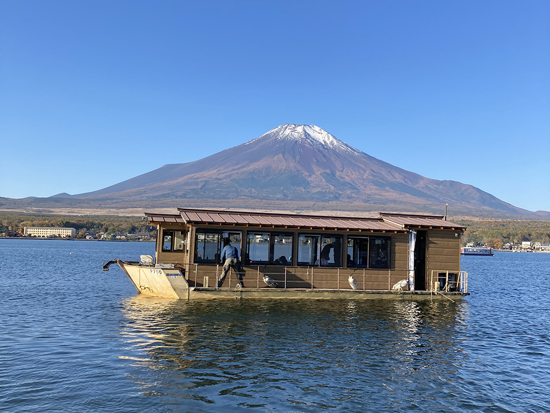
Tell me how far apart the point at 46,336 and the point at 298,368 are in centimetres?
778

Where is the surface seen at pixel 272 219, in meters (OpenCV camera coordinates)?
(-0.11, 0.60, 22.20)

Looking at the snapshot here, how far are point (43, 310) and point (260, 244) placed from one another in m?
9.11

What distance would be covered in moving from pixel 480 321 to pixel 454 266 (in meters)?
3.67

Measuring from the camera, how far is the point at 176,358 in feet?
39.8

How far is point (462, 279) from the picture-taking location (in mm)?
24547

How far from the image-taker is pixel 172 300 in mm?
20641

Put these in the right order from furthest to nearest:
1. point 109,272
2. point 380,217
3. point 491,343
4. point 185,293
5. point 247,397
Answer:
1. point 109,272
2. point 380,217
3. point 185,293
4. point 491,343
5. point 247,397

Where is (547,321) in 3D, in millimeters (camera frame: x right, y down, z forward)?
(11855, 5012, 20969)

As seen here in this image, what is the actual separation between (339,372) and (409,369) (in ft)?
6.23

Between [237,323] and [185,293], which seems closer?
[237,323]

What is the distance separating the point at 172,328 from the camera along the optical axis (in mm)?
15555

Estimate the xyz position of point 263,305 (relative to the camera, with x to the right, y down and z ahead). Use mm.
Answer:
(-491, 4122, 20016)

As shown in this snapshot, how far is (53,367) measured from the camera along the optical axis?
11.2 m

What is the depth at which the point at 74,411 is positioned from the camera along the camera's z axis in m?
8.67

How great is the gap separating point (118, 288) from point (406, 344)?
18.5 meters

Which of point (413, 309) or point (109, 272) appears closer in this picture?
point (413, 309)

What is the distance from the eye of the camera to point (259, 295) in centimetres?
2067

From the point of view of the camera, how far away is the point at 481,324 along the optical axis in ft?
62.7

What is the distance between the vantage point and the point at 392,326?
56.5 feet

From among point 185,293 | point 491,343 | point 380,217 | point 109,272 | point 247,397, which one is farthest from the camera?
point 109,272

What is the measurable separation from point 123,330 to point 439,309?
13858 mm

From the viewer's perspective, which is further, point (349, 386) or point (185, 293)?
point (185, 293)
